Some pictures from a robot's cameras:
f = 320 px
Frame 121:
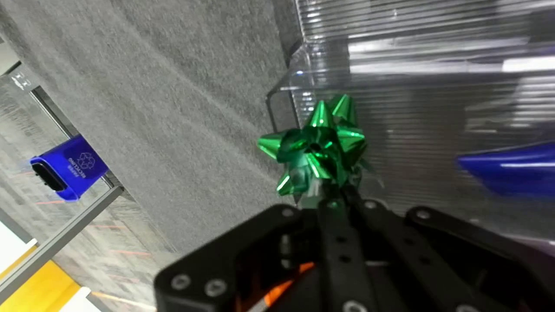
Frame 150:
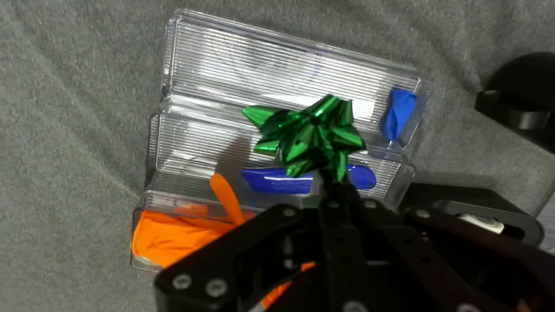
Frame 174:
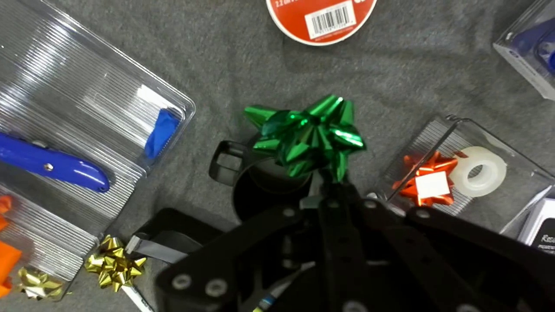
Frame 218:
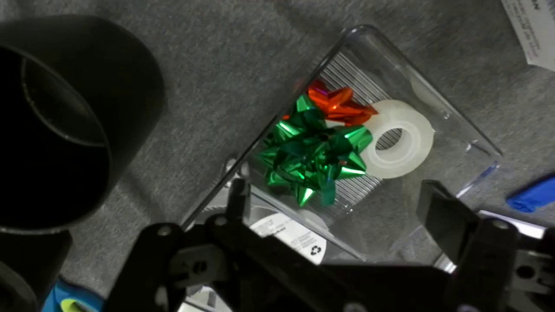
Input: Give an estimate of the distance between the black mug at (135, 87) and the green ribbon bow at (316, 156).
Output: 115 millimetres
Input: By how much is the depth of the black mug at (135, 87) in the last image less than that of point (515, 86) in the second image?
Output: 141 millimetres
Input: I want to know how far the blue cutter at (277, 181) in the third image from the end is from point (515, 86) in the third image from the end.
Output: 247 millimetres
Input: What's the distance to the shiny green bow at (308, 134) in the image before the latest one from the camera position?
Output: 146 millimetres
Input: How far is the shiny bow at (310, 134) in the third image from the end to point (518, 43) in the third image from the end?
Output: 305 millimetres
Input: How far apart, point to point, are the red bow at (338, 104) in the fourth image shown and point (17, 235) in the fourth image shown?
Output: 239 millimetres
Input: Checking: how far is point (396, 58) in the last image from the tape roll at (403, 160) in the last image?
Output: 74 millimetres
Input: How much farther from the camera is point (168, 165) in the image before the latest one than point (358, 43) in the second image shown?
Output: 50 millimetres
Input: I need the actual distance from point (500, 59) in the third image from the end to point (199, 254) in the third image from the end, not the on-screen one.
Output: 368 millimetres
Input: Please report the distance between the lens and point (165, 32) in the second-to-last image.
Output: 316 millimetres
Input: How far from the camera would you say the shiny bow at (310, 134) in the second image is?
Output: 148 millimetres
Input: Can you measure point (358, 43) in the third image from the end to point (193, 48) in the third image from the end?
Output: 164 millimetres
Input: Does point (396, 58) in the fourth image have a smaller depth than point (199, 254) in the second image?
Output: no
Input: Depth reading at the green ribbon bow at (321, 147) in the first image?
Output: 157 millimetres
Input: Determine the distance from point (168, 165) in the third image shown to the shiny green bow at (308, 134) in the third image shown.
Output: 263 millimetres
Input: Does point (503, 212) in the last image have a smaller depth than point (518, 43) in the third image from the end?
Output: yes
